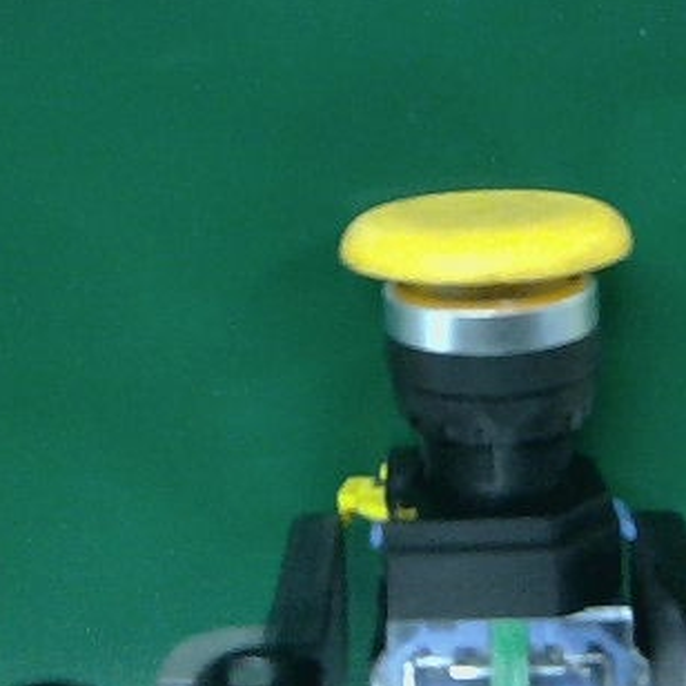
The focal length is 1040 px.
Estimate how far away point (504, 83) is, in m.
0.152
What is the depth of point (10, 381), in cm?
15.7
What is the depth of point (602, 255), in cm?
13.5
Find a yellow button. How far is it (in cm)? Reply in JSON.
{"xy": [477, 234], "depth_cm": 13.2}
